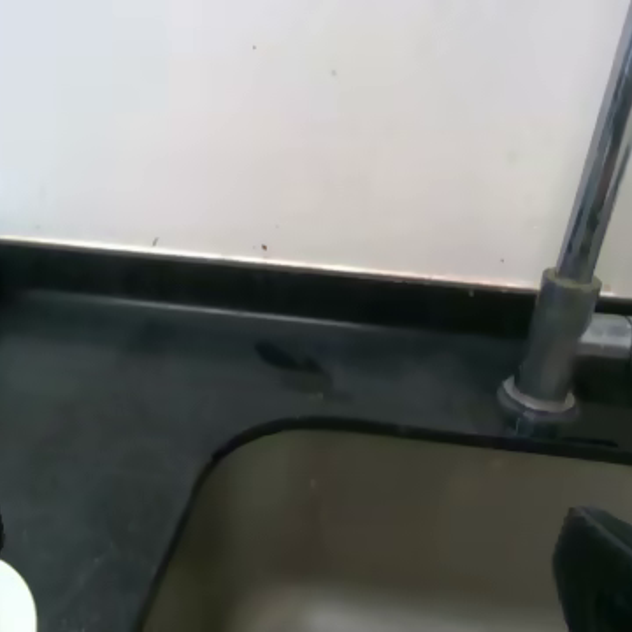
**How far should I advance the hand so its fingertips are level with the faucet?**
Something like 26.8 centimeters.

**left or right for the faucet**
From what I can see, right.

